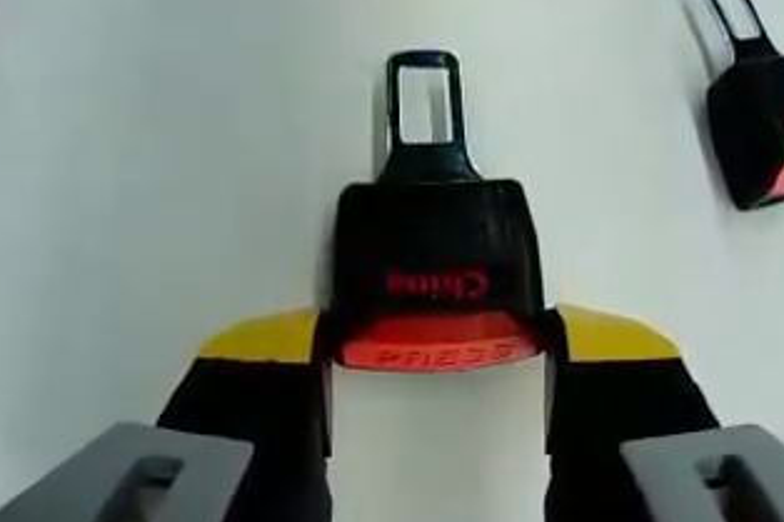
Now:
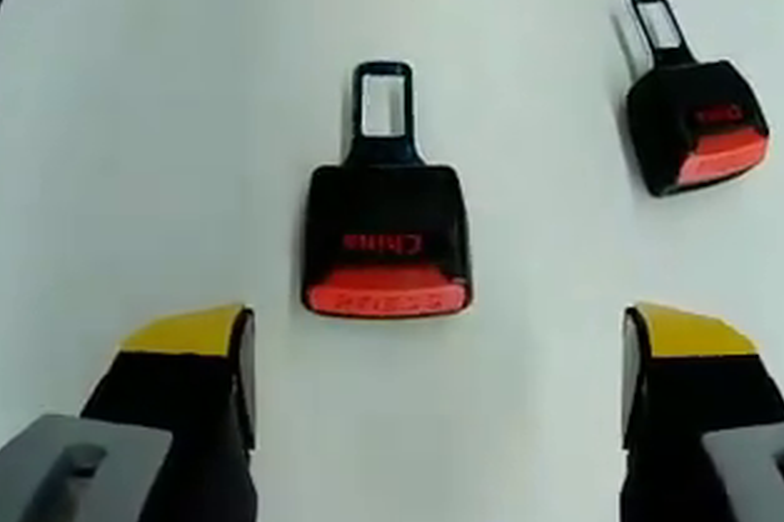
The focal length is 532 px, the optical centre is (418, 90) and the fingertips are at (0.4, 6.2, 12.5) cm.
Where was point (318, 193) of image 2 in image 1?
[348, 218]
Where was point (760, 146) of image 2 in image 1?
out of view
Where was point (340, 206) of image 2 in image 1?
[377, 237]
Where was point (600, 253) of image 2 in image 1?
[686, 277]
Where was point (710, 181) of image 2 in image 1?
out of view
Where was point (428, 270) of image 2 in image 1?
[493, 313]
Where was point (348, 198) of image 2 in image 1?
[386, 225]
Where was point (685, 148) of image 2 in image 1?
[782, 155]
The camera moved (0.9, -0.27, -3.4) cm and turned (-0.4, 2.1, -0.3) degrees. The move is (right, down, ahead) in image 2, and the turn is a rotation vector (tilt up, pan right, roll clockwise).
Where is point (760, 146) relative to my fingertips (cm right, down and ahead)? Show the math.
Match in image 1: out of view, so can't triangulate
Depth ≈ 17.2 cm
Right of the camera ≈ 13.0 cm
Down from the camera ≈ 2.1 cm
Offset = (right, down, depth) - fingertips = (13.0, 2.1, 17.2) - (0.4, 6.2, 12.5) = (12.6, -4.1, 4.7) cm
If I closed now, would that point be between the fingertips? no
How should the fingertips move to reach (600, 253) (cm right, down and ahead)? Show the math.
Match in image 1: (686, 277)
Lens distortion: too large to triangulate
Depth ≈ 17.1 cm
Right of the camera ≈ 6.3 cm
Down from the camera ≈ 5.7 cm
Offset = (right, down, depth) - fingertips = (6.3, 5.7, 17.1) - (0.4, 6.2, 12.5) = (5.9, -0.5, 4.6) cm
If I closed now, would that point be between the fingertips? no
